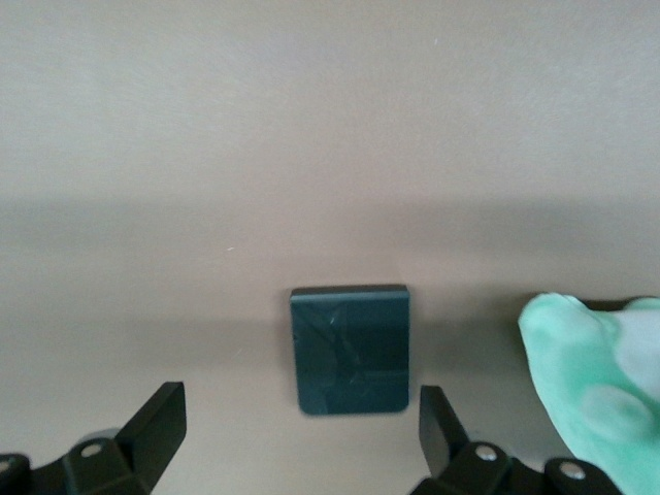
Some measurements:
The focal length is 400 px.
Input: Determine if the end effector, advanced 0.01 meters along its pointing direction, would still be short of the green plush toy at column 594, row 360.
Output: Yes
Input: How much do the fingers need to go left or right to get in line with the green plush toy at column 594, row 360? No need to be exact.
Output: Maybe 5 inches to the right.
